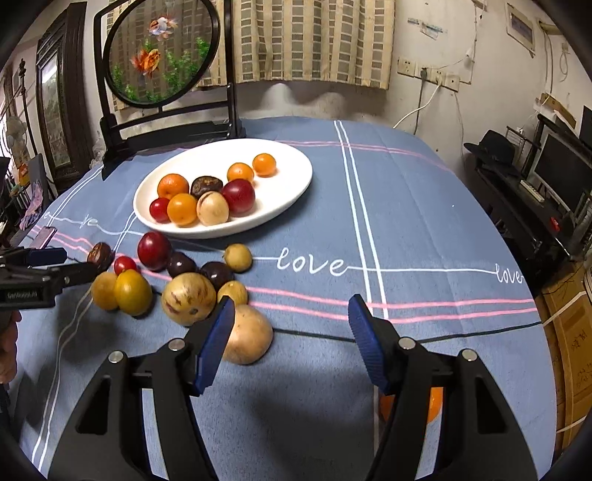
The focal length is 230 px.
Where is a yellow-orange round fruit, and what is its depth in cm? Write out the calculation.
Location: (237, 171)
Edges: (227, 171), (254, 173)
Size in pixels = √((254 - 227)² + (173 - 171)²) = 27 px
Real size ≈ 3.6 cm
Depth = focal length × real size / size in pixels = 230 × 3.6 / 27 = 30.7 cm
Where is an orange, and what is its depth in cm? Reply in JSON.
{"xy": [173, 184], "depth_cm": 25.4}
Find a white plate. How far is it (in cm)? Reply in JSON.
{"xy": [276, 192], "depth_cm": 29.7}
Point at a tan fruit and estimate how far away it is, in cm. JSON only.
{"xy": [103, 286], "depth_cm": 15.9}
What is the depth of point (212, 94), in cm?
87.2
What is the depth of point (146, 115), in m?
0.377
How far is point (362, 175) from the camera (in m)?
0.322
